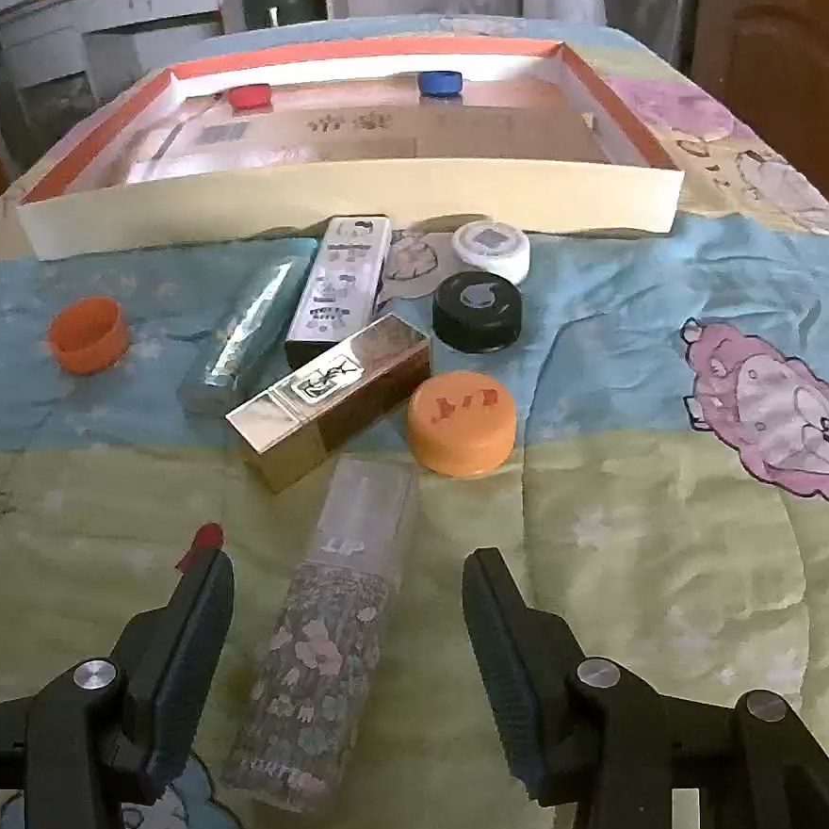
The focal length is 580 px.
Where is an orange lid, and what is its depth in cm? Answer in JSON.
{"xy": [463, 423], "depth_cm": 14.8}
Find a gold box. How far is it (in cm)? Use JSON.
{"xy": [331, 402], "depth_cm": 15.2}
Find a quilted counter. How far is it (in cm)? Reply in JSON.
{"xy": [693, 520], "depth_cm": 13.3}
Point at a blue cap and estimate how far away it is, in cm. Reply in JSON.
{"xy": [441, 84], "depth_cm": 32.9}
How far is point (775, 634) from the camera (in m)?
0.11
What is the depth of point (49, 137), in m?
1.78
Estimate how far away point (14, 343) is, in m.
0.21
